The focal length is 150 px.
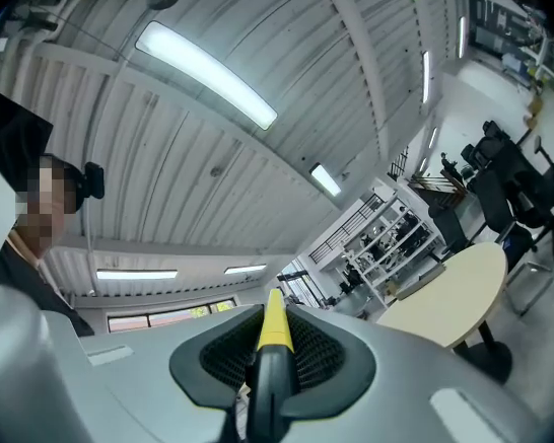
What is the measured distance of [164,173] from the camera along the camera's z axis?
1.404m

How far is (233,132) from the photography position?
134.8 cm

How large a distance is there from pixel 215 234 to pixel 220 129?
5.612 ft

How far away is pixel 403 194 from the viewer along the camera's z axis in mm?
3145

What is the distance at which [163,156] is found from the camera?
50.39 inches

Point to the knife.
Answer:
[275, 325]

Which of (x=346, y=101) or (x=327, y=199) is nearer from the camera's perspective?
(x=346, y=101)

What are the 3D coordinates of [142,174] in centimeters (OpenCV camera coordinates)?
(-138.3, -50.6, 125.8)

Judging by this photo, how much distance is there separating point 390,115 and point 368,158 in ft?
3.738

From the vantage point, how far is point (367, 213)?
27.988 feet

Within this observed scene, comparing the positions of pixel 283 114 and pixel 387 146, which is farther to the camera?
pixel 387 146

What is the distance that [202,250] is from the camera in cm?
249.5

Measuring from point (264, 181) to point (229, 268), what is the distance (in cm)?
184.3

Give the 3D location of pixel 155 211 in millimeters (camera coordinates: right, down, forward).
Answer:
(-1511, -147, 1622)

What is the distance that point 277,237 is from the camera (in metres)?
3.864

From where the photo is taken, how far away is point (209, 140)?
1.446 meters

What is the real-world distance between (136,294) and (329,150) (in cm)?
487.3

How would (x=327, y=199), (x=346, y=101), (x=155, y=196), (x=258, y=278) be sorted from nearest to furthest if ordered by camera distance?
(x=155, y=196), (x=346, y=101), (x=327, y=199), (x=258, y=278)
